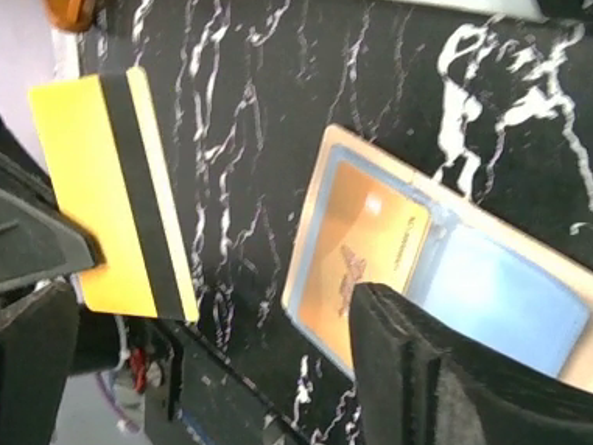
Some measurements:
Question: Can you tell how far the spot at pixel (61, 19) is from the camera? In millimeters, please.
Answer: In camera coordinates, the spot at pixel (61, 19) has a depth of 536 millimeters.

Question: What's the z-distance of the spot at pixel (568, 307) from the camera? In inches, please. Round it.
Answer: In this image, the depth of the spot at pixel (568, 307) is roughly 8 inches.

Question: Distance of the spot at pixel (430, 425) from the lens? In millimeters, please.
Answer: The estimated depth of the spot at pixel (430, 425) from the camera is 98 millimeters.

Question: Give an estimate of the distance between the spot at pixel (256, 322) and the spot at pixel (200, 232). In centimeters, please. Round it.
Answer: From the spot at pixel (256, 322) to the spot at pixel (200, 232) it is 8 centimeters.

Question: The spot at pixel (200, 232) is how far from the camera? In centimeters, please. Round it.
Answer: The spot at pixel (200, 232) has a depth from the camera of 41 centimeters.

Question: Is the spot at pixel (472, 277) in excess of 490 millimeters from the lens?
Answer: no

